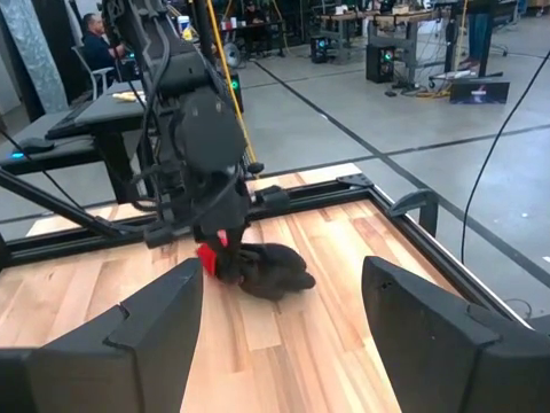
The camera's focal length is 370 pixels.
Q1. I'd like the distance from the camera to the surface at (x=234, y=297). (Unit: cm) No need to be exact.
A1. 54

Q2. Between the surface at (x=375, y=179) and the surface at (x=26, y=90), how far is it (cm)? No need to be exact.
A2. 464

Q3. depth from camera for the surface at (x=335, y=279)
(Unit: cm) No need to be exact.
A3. 56

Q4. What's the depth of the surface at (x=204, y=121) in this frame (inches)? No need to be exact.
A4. 14

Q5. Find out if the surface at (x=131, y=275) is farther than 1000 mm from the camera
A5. No.

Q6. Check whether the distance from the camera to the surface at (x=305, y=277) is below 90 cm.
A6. Yes.

